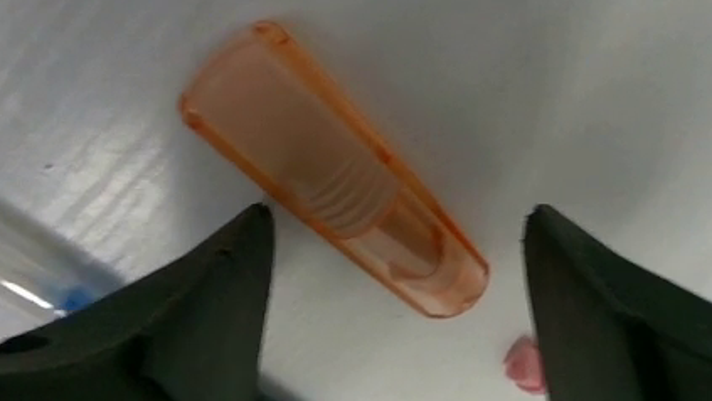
Operator: How wide is the orange highlighter, so I know how far to open the claw? Spell it out.
Robot: one inch
Operator: depth from camera for the orange highlighter
Spell it out.
Robot: five inches
